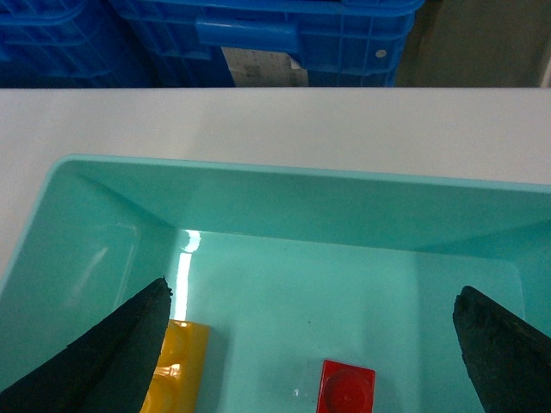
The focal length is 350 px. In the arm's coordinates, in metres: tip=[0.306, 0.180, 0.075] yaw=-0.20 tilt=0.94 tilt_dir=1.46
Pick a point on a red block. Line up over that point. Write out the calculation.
Red block: at (347, 385)
Where the gripper would land: (320, 333)
Gap right in the image ≈ 0.014 m
Gap up in the image ≈ -0.029 m
Image right, in the arm's axes = (cos(yaw), sin(yaw)) = (cos(-0.20), sin(-0.20)) = (0.980, -0.199)
Image up, in the arm's axes = (-sin(yaw), cos(yaw)) = (0.199, 0.980)
Move = gap right × image right + gap up × image up = 0.014 × (0.980, -0.199) + (-0.029) × (0.199, 0.980) = (0.008, -0.031) m
Target = tip + move = (0.306, 0.180) + (0.008, -0.031) = (0.314, 0.149) m
Distance to move = √(0.008² + (-0.031)²) = 0.032 m
Lined up before moving (within 0.02 m)? 0.032 ≥ 0.02, so no
